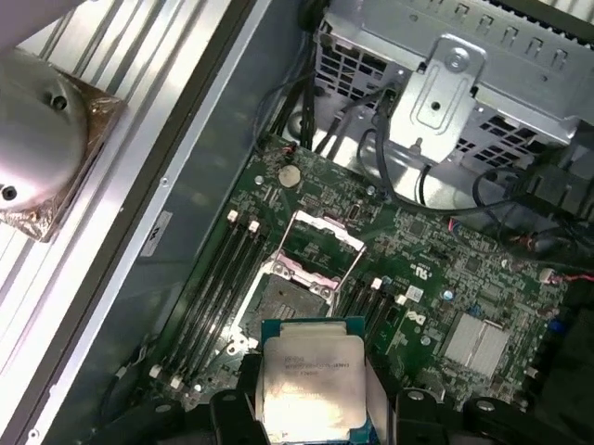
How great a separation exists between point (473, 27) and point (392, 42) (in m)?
0.058

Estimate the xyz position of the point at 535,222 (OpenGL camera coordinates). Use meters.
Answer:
(0.209, 0.003, -0.316)

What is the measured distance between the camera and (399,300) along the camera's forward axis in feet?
0.994

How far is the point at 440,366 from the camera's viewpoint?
0.319m

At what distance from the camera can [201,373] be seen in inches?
12.67

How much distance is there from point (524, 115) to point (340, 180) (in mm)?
148

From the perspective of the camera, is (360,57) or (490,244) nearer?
(360,57)

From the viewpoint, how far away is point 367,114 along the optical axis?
0.347 m

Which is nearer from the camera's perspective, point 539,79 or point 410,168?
point 539,79

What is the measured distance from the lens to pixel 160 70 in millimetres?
366

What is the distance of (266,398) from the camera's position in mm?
153

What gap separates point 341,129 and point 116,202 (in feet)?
0.754

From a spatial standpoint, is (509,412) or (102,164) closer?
(509,412)

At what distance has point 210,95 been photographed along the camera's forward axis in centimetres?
18.7

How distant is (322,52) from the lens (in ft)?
0.951

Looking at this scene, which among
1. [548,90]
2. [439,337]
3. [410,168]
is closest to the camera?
[548,90]

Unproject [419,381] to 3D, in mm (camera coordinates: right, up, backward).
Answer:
(99, -124, -292)

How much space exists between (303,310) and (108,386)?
0.531 ft

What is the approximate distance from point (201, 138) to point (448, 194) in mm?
246

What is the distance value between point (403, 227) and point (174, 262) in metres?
0.197

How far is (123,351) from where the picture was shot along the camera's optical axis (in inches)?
10.72

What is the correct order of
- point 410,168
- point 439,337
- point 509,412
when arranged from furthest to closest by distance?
point 410,168, point 439,337, point 509,412

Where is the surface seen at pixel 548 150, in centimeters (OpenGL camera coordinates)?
(18.6, 5.6, -26.7)
